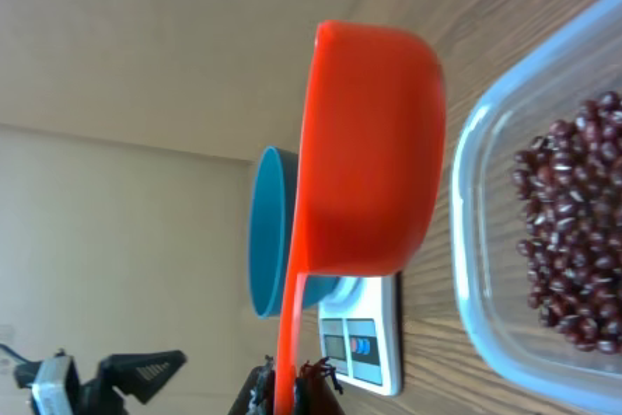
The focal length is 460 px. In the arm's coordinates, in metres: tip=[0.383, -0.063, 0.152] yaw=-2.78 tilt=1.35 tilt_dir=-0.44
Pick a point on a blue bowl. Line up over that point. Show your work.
Blue bowl: pixel (272, 206)
Spot straight below the gripper: (616, 392)
Gap right in the picture ~ -0.370 m
Gap up in the picture ~ 0.199 m
Picture right, in the arm's axes = (cos(yaw), sin(yaw)) = (cos(-2.78), sin(-2.78)) = (-0.935, -0.354)
Picture up, in the arm's axes = (-sin(yaw), cos(yaw)) = (0.354, -0.935)
Move = gap right * picture right + gap up * picture up = -0.370 * (-0.935, -0.354) + 0.199 * (0.354, -0.935) = (0.416, -0.055) m
Target = tip + move = (0.383, -0.063) + (0.416, -0.055) = (0.799, -0.118) m
Length of the move = sqrt(0.416**2 + (-0.055)**2) = 0.420 m
Already lined up (within 0.02 m)? 0.420 >= 0.02, so no
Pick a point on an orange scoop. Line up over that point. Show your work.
Orange scoop: pixel (376, 98)
Spot straight below the gripper: (616, 392)
Gap right in the picture ~ 0.025 m, ignoring height (the point only appears left of the landing spot because of the viewpoint)
Gap up in the picture ~ 0.058 m
Picture right, in the arm's axes = (cos(yaw), sin(yaw)) = (cos(-2.78), sin(-2.78)) = (-0.935, -0.354)
Picture up, in the arm's axes = (-sin(yaw), cos(yaw)) = (0.354, -0.935)
Move = gap right * picture right + gap up * picture up = 0.025 * (-0.935, -0.354) + 0.058 * (0.354, -0.935) = (-0.003, -0.063) m
Target = tip + move = (0.383, -0.063) + (-0.003, -0.063) = (0.380, -0.126) m
Length of the move = sqrt((-0.003)**2 + (-0.063)**2) = 0.063 m
Already lined up (within 0.02 m)? 0.063 >= 0.02, so no
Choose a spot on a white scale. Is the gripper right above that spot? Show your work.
White scale: pixel (356, 311)
Spot straight below the gripper: (616, 392)
Gap right in the picture ~ -0.287 m
Gap up in the picture ~ 0.070 m
Picture right, in the arm's axes = (cos(yaw), sin(yaw)) = (cos(-2.78), sin(-2.78)) = (-0.935, -0.354)
Picture up, in the arm's axes = (-sin(yaw), cos(yaw)) = (0.354, -0.935)
Move = gap right * picture right + gap up * picture up = -0.287 * (-0.935, -0.354) + 0.070 * (0.354, -0.935) = (0.293, 0.036) m
Target = tip + move = (0.383, -0.063) + (0.293, 0.036) = (0.676, -0.027) m
Length of the move = sqrt(0.293**2 + 0.036**2) = 0.295 m
Lined up (within 0.02 m)? 0.295 >= 0.02, so no
